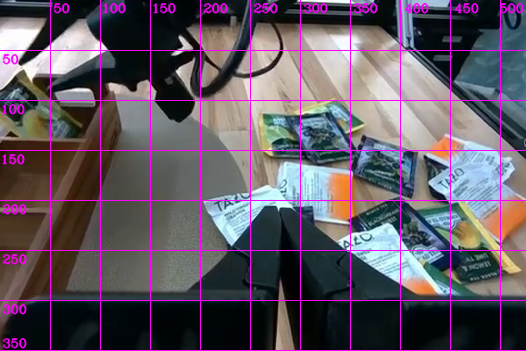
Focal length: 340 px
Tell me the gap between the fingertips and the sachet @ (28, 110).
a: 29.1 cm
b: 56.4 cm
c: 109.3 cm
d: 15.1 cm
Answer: a
